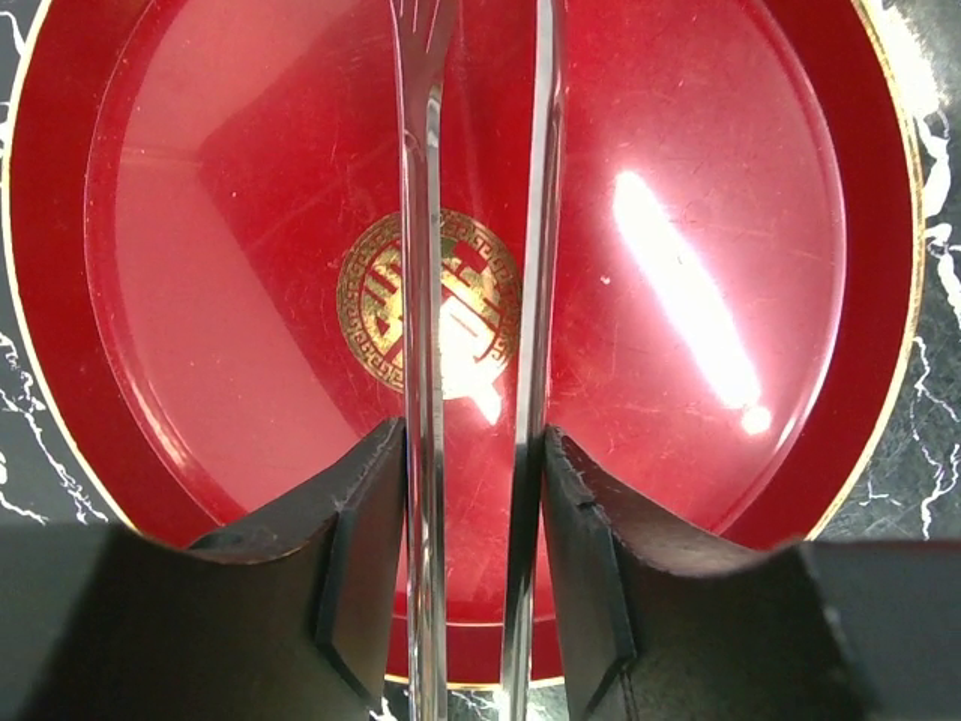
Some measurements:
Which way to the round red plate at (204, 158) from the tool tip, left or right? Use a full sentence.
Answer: Relative to the end effector, the round red plate at (204, 158) falls on the left.
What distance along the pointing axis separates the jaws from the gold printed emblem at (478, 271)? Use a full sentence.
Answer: The fingertips would draw level with the gold printed emblem at (478, 271) after a forward move of 7.7 cm.
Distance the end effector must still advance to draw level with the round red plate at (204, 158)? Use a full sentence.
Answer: Along where the gripper points, the separation between its tips and the round red plate at (204, 158) is 11.1 cm.
